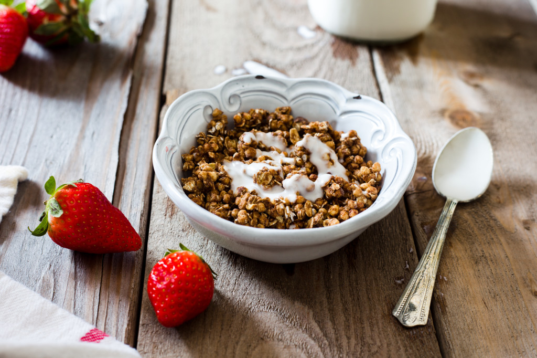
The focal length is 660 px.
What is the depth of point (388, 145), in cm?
32.3
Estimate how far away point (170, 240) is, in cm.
31.8
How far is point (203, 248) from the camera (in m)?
0.315
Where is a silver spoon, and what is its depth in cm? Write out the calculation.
Pixel: (455, 186)
Edge pixels: (406, 325), (478, 128)
Apparent size = sqrt((478 - 406)**2 + (325 - 128)**2) = 210 px
Physical size ~ 10.9 cm
Depth = focal length * physical size / apparent size = 660 * 10.9 / 210 = 34.3 cm
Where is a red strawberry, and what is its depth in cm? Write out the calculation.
Pixel: (85, 220)
Edge pixels: (45, 202), (140, 246)
Apparent size = sqrt((140 - 45)**2 + (246 - 202)**2) = 105 px
Physical size ~ 4.7 cm
Depth = focal length * physical size / apparent size = 660 * 4.7 / 105 = 29.5 cm
